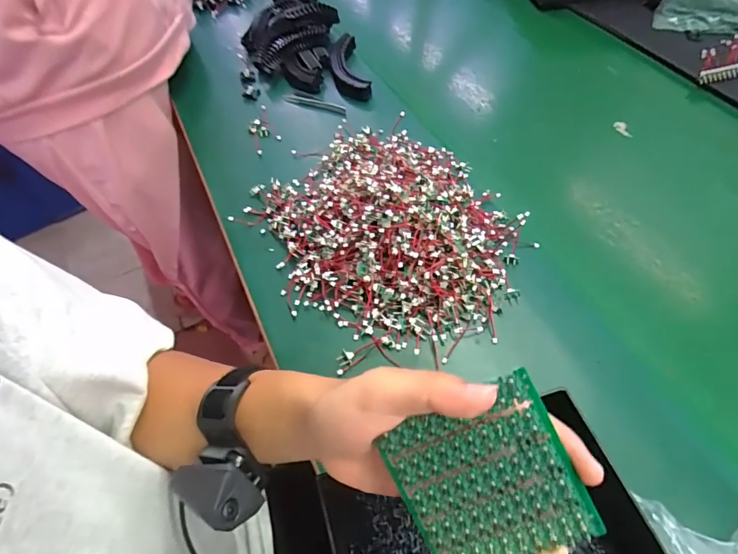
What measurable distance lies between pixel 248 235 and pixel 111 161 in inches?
11.70

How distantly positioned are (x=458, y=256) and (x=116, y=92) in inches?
20.15

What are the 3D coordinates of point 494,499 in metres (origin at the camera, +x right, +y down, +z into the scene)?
(0.062, 0.109, 0.216)

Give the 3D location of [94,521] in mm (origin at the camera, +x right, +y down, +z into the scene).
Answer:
(-163, 145, 264)

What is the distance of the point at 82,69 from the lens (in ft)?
1.810

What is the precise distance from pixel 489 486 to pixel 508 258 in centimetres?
28.8

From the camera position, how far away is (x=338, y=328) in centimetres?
44.3

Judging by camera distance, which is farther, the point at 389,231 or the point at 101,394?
the point at 389,231

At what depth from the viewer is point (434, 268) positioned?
0.432 m

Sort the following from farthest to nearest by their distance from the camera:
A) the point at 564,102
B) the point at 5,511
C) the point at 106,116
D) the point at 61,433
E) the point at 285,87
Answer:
the point at 564,102, the point at 285,87, the point at 106,116, the point at 61,433, the point at 5,511

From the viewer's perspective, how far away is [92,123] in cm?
60.8

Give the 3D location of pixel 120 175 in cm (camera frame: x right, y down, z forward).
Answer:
(-37.7, -15.5, 66.9)

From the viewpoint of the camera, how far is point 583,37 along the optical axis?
750 millimetres

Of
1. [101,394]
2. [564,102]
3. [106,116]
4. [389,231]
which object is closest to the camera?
[101,394]

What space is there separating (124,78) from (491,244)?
20.68 inches

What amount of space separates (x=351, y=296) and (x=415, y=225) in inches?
3.76

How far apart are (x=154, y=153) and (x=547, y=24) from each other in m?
0.728

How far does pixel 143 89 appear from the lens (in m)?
0.619

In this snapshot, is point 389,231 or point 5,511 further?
point 389,231

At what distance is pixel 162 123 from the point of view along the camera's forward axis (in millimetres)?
668

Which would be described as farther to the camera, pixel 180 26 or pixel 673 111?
pixel 673 111

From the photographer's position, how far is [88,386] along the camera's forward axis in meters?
0.274

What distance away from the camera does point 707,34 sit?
0.722 m
